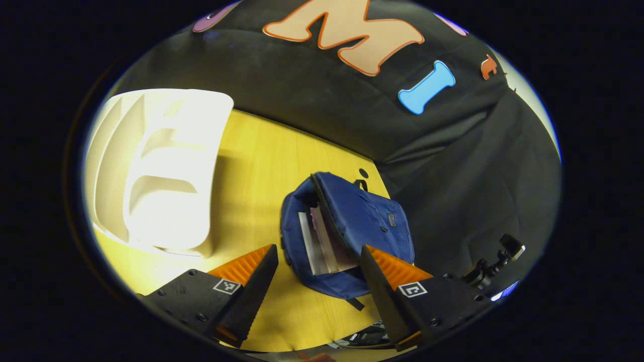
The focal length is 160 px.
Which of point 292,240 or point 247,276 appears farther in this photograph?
point 292,240

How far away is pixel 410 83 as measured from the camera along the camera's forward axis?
1.128 ft

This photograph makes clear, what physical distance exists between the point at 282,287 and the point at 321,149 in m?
0.510

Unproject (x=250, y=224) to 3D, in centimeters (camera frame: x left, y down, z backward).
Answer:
(14.9, 9.6, -30.1)

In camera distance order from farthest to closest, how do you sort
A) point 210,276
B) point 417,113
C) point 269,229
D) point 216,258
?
point 417,113 > point 269,229 > point 216,258 > point 210,276

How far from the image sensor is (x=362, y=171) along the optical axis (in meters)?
0.660

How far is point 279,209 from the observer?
0.361 metres

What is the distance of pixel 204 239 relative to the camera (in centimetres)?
12.1

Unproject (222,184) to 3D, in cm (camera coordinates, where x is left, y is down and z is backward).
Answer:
(22.3, 0.1, -30.7)

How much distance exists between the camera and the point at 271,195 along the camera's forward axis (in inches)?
14.56

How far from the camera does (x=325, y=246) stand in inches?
11.73

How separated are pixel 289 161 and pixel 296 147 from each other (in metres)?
0.081

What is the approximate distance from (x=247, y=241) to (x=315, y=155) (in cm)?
38.2

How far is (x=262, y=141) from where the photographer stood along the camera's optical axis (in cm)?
44.7

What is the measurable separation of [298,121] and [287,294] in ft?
1.827

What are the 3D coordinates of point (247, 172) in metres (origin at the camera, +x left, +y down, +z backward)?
(0.185, -0.032, -0.364)

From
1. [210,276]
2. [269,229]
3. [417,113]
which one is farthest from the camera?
[417,113]

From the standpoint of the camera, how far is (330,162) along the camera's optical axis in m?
0.571

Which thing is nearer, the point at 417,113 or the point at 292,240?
the point at 292,240

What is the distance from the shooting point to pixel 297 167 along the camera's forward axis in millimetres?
468

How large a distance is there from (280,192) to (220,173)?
0.158m

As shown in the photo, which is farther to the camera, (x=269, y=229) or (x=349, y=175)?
(x=349, y=175)

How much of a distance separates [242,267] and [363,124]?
566 mm
